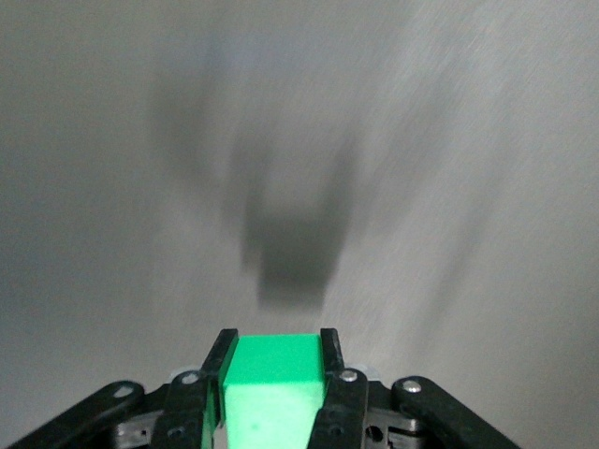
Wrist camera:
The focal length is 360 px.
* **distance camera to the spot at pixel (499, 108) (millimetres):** 161
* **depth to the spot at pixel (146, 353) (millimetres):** 215
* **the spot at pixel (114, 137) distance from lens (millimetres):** 183
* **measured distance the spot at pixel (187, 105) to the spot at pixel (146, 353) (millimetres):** 145
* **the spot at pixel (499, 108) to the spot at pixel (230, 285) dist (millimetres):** 157
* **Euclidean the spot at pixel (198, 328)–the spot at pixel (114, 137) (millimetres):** 112
